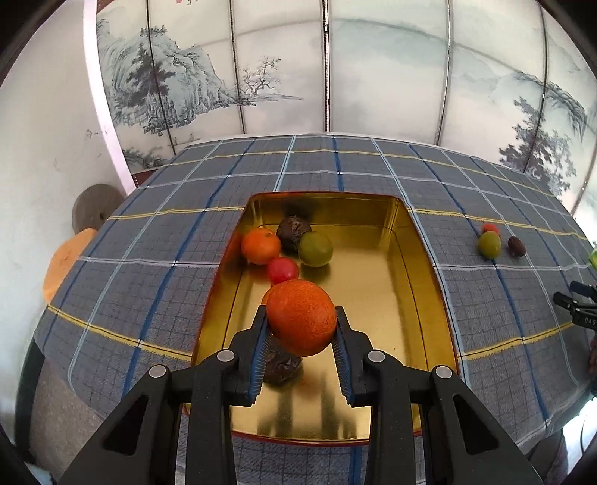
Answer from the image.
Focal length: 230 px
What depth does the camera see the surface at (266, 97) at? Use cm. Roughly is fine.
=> 88 cm
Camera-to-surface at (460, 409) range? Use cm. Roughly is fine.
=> 4 cm
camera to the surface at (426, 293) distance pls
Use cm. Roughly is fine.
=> 17 cm
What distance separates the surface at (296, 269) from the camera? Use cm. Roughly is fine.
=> 21 cm
